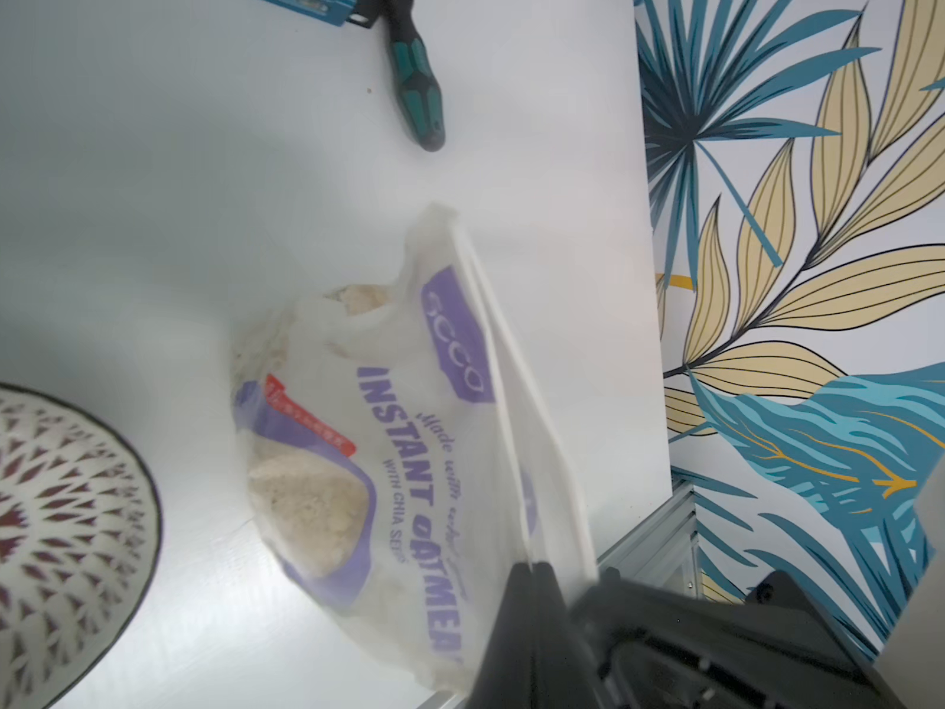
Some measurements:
For a straight-on approach to the green-handled screwdriver seen at x=418, y=87, shift the end effector 0.08 m left and 0.12 m up.
Measured at the fingertips, my distance to the patterned bowl seen at x=59, y=493 is 0.20 m.
